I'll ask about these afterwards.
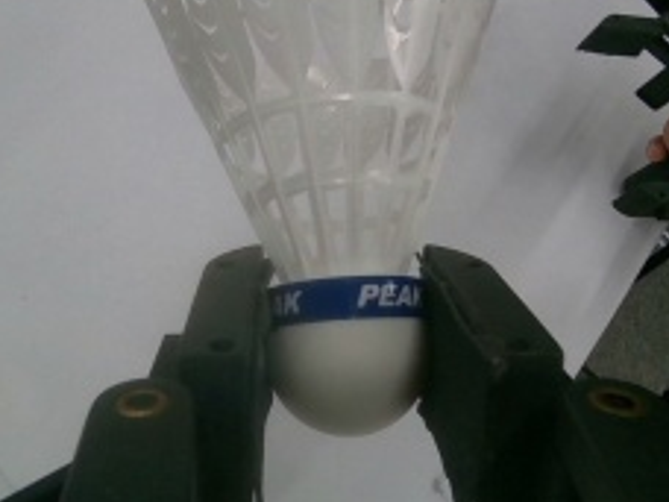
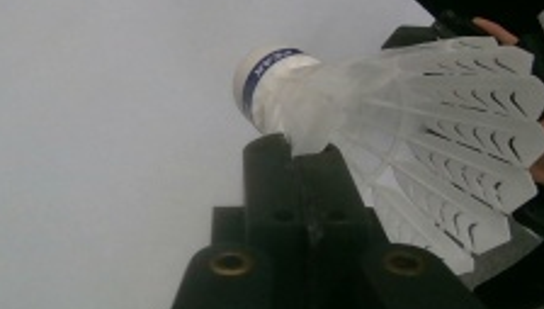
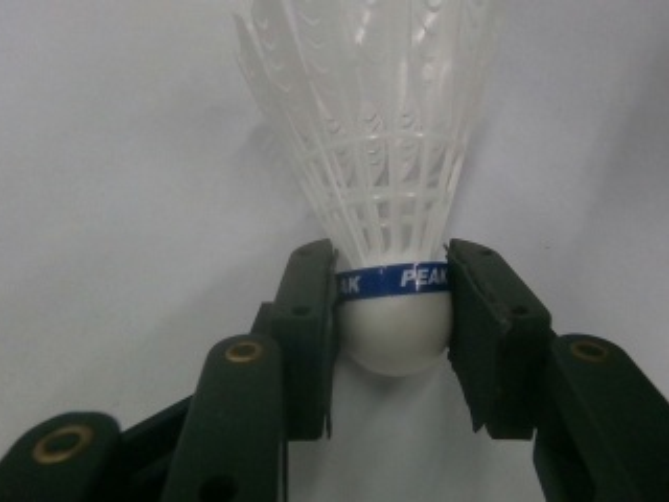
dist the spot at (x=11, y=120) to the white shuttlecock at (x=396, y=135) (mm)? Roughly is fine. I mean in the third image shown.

Roughly 105 mm in a straight line.

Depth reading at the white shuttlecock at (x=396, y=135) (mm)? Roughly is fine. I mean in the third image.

I'd say 82 mm.

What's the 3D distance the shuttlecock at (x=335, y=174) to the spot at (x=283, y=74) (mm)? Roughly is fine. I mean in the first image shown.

roughly 15 mm

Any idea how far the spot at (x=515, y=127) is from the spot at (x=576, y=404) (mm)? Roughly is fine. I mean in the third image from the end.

I get 394 mm.

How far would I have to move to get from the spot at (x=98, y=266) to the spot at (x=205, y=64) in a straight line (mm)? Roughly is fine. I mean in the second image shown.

Just about 190 mm.

